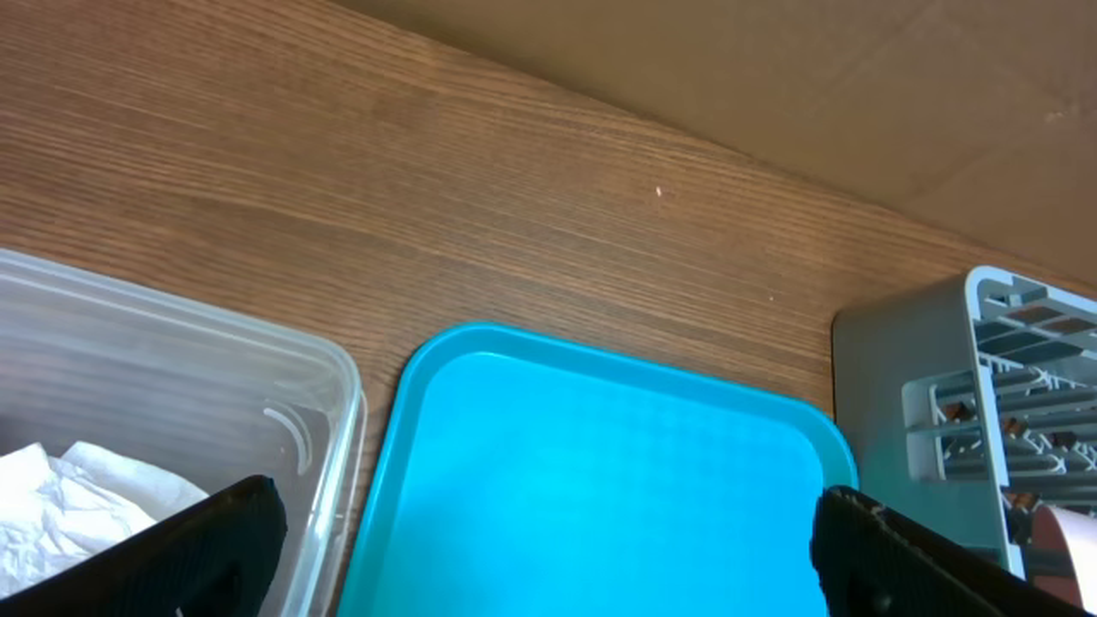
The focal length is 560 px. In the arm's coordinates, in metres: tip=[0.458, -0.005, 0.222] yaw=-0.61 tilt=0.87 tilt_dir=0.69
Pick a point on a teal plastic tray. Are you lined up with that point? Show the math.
Teal plastic tray: pixel (600, 480)
Where the gripper would land if lowered vertically: (416, 517)
Gap right in the image ≈ 0.105 m
Gap up in the image ≈ 0.022 m
Image right, in the arm's axes = (cos(yaw), sin(yaw)) = (cos(-0.61), sin(-0.61)) = (0.820, -0.573)
Image up, in the arm's axes = (-sin(yaw), cos(yaw)) = (0.573, 0.820)
Move = gap right × image right + gap up × image up = 0.105 × (0.820, -0.573) + 0.022 × (0.573, 0.820) = (0.099, -0.042) m
New position = tip + move = (0.458, -0.005) + (0.099, -0.042) = (0.557, -0.047) m
Length of the move = √(0.099² + (-0.042)²) = 0.108 m
Lined up (within 0.02 m)? 0.108 ≥ 0.02, so no
